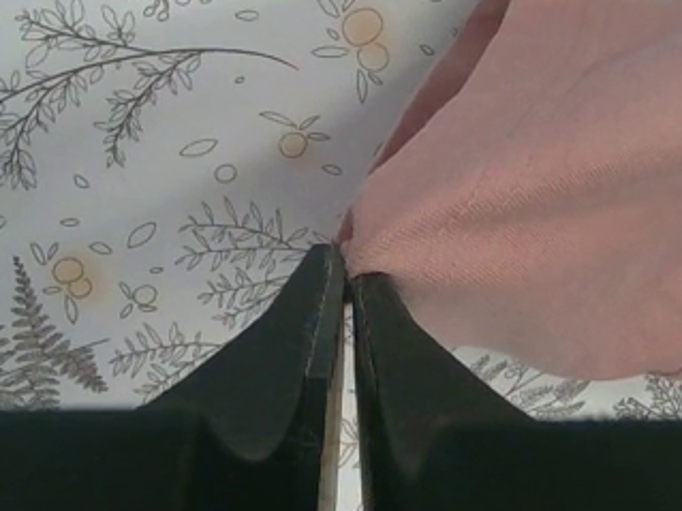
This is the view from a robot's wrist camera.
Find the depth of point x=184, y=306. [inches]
10.4
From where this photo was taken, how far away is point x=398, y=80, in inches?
10.2
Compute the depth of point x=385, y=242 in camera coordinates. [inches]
5.3
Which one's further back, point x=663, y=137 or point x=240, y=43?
point x=240, y=43
